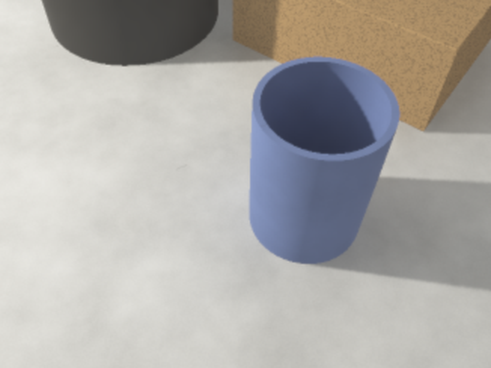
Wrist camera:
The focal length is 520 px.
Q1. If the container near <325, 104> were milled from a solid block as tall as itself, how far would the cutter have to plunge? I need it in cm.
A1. 9 cm.

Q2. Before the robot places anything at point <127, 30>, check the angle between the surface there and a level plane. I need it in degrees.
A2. 90 degrees.

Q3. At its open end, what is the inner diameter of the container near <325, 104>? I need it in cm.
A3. 6 cm.

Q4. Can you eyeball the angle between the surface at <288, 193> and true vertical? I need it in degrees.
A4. 1 degree.

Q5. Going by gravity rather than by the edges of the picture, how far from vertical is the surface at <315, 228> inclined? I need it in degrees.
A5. 1 degree.

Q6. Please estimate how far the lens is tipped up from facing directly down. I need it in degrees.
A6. 37 degrees.

